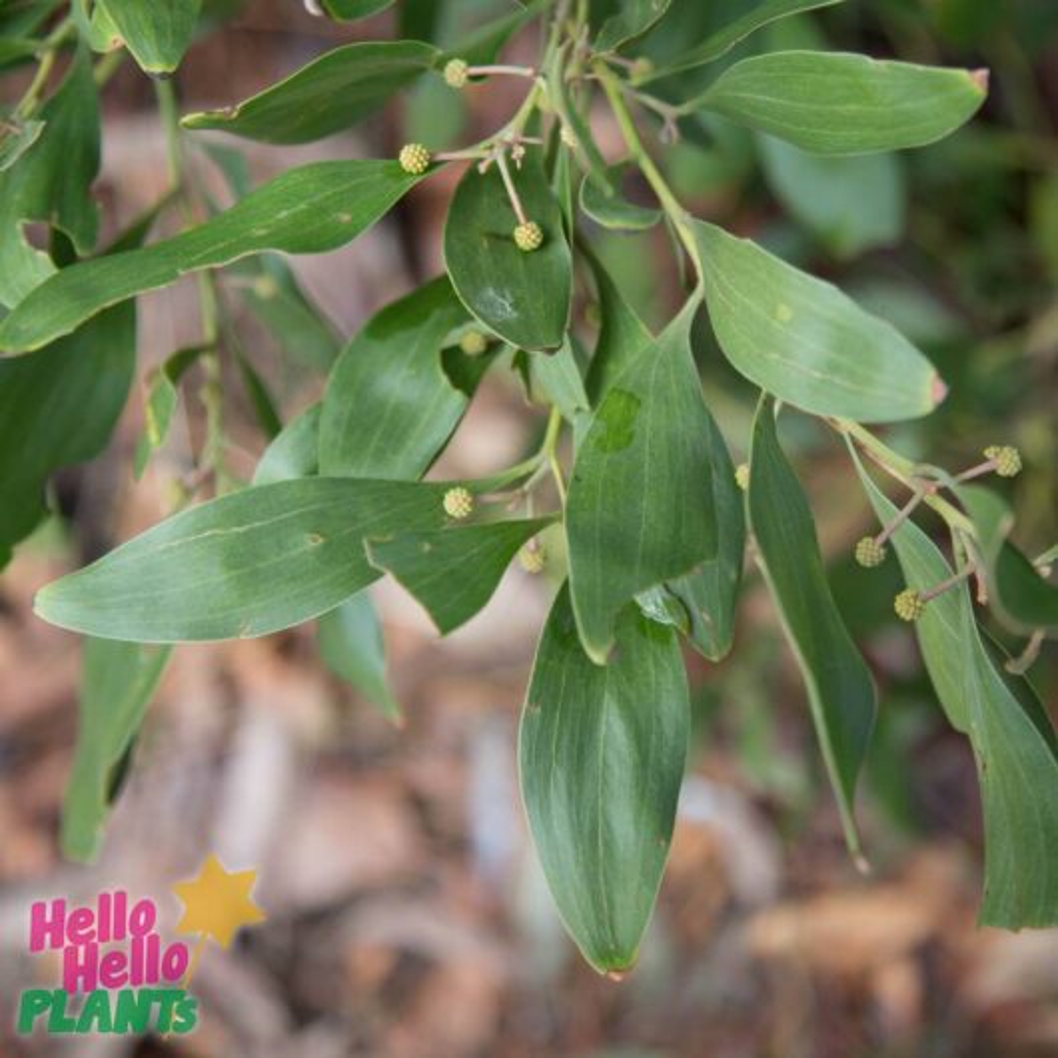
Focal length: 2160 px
Distance of the green leaf seen at (x=811, y=617) from the lens in mm? No need to be exact. Just the number. Answer: 379
Guess how far the spot at pixel (x=94, y=384) is from the lens. Use mm. No need to be exact. Just the number. Answer: 461
Which one is more in the foreground, the spot at pixel (x=124, y=338) or the spot at pixel (x=514, y=196)? Answer: spot at pixel (x=514, y=196)
Camera-to-spot at pixel (x=510, y=180) range in mm? No need to be exact. Just the number. Answer: 405
Estimate how far the spot at pixel (x=124, y=338) lies from the green leaf seen at (x=811, y=617) in the physical scene. Use mm. No need to be exact. Just the number. Answer: 170
